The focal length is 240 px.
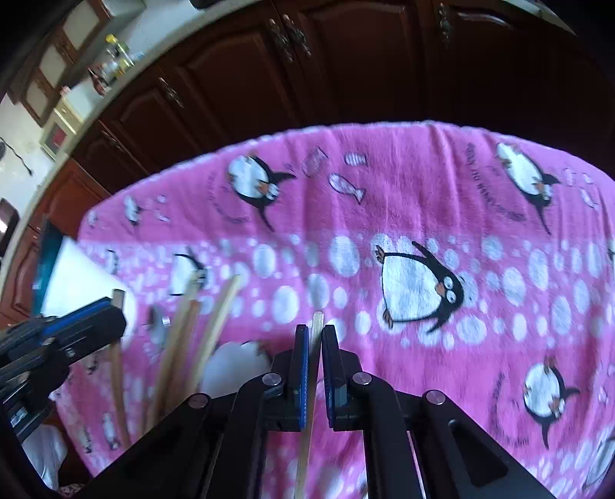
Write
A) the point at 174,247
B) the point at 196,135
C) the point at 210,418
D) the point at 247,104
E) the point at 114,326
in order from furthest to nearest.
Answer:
the point at 196,135 → the point at 247,104 → the point at 174,247 → the point at 114,326 → the point at 210,418

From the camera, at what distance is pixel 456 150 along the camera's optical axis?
0.362 ft

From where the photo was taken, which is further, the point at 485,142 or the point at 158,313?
the point at 158,313

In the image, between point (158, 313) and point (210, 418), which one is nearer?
point (210, 418)

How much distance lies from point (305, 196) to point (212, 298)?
107 mm

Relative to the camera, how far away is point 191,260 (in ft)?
0.653

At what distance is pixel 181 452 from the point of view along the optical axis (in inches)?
1.61

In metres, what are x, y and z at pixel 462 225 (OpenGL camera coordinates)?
(0.090, 0.028, -0.117)

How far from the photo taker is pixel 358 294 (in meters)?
0.140

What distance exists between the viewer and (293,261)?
0.530ft

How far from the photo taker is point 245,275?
0.174m

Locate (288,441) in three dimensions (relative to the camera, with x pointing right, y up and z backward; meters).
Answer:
(-0.013, -0.102, -0.116)

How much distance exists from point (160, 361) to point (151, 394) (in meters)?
0.035

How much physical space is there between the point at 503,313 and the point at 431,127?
124mm

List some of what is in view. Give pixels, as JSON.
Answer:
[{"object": "pale chopstick", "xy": [309, 430]}]

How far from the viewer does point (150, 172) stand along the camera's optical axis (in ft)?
2.721

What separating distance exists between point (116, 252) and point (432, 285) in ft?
1.247

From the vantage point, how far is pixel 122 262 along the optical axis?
0.249 metres
